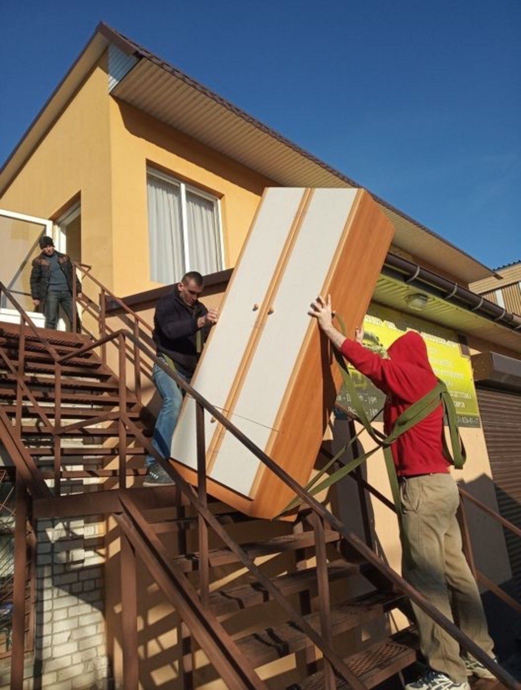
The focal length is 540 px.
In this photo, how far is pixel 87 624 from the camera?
4730 millimetres

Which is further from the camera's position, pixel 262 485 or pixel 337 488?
pixel 337 488

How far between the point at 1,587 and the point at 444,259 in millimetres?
10840

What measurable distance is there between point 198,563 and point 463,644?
1523mm

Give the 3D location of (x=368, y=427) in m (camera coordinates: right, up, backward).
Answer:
(0.69, -0.53, -3.44)

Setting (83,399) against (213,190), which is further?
(213,190)

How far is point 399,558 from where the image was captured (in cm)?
504

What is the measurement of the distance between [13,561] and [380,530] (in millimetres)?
3357

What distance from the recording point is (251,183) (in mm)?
9148

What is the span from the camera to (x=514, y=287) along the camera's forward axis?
1061 inches

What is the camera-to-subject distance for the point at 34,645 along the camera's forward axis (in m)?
4.46

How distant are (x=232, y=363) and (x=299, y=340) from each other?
0.51 metres

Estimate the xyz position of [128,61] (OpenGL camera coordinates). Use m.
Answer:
(-1.68, 3.63, -6.89)

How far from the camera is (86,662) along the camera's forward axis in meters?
4.61

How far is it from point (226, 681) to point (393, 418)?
1665 millimetres

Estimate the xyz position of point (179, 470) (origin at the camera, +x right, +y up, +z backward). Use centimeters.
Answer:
(-52, -81, -347)

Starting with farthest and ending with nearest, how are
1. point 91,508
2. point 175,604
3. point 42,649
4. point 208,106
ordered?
1. point 208,106
2. point 42,649
3. point 91,508
4. point 175,604

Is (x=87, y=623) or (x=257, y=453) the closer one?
(x=257, y=453)

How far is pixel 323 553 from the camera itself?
269 centimetres

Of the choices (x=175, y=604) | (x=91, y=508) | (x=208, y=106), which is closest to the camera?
(x=175, y=604)

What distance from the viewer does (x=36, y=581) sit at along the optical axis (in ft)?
15.2

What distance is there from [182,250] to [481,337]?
17.6 ft

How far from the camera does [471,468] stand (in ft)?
23.6
